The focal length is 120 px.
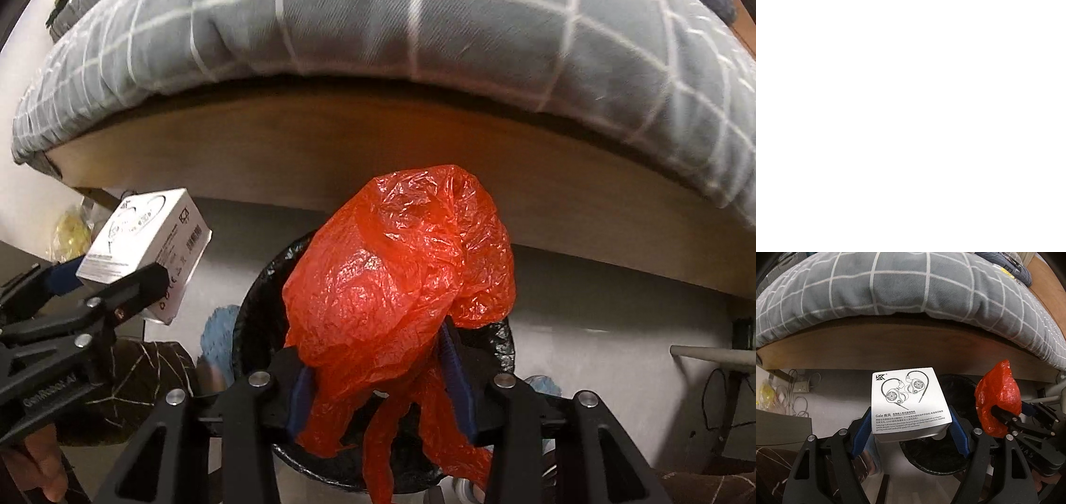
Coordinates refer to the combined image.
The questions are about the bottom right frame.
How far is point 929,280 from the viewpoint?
7.5 centimetres

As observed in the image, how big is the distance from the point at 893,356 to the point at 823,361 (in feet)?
0.595

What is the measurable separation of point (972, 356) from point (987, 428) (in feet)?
0.486

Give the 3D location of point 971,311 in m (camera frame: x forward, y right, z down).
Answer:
(0.096, 0.064, -0.071)

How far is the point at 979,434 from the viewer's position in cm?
6.6

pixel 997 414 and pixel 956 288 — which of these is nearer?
pixel 956 288

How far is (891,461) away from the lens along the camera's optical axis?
0.441 m

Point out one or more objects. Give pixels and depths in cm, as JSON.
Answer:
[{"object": "black-lined trash bin", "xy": [930, 459], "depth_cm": 28.5}, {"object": "white earphone box", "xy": [909, 401], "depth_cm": 10.6}, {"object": "bed", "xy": [892, 290], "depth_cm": 8.2}]

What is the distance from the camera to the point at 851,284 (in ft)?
0.247

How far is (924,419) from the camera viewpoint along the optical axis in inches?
3.73

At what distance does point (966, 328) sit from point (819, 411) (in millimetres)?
673

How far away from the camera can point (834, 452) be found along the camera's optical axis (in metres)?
0.050

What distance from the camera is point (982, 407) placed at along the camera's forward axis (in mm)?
149

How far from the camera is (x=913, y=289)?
0.080 metres

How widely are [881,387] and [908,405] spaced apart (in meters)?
0.033

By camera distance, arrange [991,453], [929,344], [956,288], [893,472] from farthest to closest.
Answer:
[893,472] → [929,344] → [956,288] → [991,453]

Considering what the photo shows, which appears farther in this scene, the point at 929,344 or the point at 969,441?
the point at 929,344

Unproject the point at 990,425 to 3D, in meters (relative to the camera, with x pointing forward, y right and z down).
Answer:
(0.129, 0.112, 0.064)
